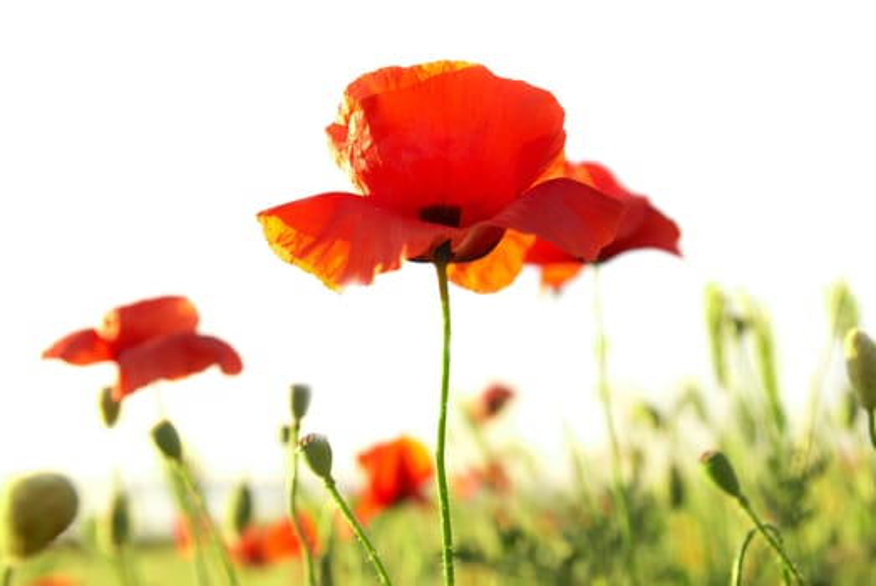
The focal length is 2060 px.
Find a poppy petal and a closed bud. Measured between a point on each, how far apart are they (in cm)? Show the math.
Poppy petal: at (446, 138), depth ≈ 44.7 cm
Closed bud: at (841, 308), depth ≈ 56.8 cm
Offset across the image ≈ 11.6 cm
Depth offset = 56.8 − 44.7 = 12.1 cm
Total distance = √(offset across the image² + depth offset²) = √(11.6² + 12.1²) = 16.8 cm
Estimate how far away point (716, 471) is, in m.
0.459
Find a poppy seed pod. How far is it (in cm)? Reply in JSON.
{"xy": [238, 509], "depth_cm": 58.6}
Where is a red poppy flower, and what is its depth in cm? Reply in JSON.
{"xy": [443, 179], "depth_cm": 44.6}
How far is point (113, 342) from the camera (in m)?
0.553
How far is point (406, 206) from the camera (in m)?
0.446
